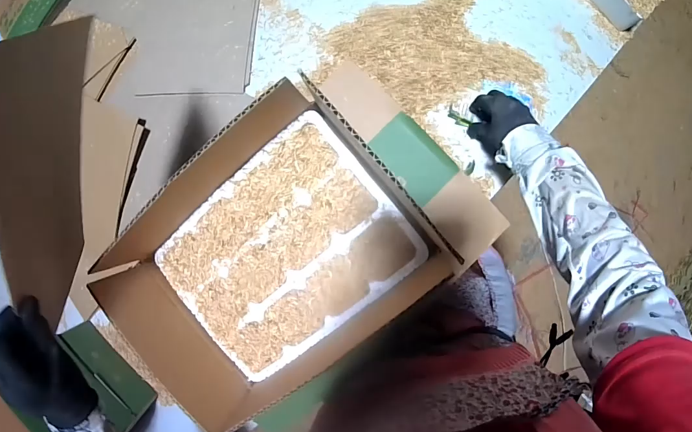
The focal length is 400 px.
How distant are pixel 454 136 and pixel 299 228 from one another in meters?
0.270

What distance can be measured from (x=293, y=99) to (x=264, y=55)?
0.724ft

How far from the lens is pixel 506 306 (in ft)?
1.700

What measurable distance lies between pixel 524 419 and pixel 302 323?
0.243m

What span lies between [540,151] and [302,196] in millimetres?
267

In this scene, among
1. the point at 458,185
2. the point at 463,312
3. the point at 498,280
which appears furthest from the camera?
the point at 498,280

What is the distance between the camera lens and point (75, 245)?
1.094 feet

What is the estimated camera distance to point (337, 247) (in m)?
0.382

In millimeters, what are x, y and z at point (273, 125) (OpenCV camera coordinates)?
(-71, -88, 378)

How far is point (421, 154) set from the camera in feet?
1.470

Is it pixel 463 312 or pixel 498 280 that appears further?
pixel 498 280

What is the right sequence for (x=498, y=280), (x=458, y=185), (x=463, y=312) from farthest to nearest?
(x=498, y=280)
(x=463, y=312)
(x=458, y=185)

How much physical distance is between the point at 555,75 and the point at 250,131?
1.451ft

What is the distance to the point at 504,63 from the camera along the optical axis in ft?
1.661

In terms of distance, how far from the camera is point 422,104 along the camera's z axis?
1.700 feet

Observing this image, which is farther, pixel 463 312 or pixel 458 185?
pixel 463 312

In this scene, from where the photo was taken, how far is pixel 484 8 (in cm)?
51.1

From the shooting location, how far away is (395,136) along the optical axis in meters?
0.453

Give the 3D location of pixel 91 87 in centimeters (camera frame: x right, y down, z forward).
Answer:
(-42.8, -21.4, 54.2)

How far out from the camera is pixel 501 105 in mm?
438

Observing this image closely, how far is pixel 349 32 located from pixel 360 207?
293mm

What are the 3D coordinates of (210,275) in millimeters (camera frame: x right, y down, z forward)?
(-142, 62, 398)

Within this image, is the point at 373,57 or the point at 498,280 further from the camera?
the point at 498,280
